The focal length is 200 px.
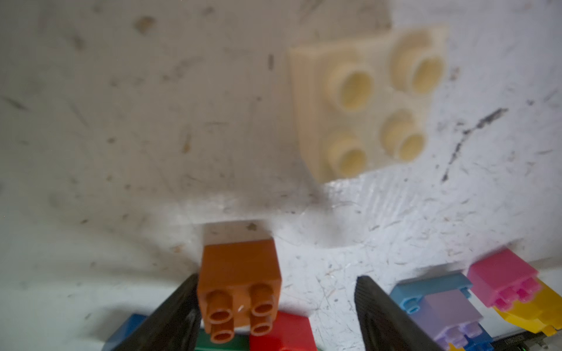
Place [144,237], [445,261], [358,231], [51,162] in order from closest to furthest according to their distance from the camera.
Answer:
[51,162] → [144,237] → [358,231] → [445,261]

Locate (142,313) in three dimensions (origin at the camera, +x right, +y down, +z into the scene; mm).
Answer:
(-71, 66, 100)

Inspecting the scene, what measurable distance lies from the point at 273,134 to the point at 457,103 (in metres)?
0.071

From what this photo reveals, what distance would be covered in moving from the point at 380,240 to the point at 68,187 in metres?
0.136

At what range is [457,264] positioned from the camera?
0.147m

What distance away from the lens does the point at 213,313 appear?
7.6 centimetres

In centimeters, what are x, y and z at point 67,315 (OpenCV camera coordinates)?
(-9.8, 6.0, 9.0)

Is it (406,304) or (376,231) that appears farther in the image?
(406,304)

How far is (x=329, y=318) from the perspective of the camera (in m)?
0.149

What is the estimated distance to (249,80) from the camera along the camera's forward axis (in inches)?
2.22

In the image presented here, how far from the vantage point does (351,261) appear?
114mm

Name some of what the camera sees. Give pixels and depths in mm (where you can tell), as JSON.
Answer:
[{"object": "cream brick", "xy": [365, 103]}, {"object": "brown brick", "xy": [240, 288], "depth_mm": 76}]

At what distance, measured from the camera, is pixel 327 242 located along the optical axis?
0.332 feet

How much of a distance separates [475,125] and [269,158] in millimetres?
87

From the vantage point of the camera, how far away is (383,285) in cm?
13.9

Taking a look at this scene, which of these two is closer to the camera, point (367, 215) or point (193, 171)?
point (193, 171)

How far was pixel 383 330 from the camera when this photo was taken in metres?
0.071
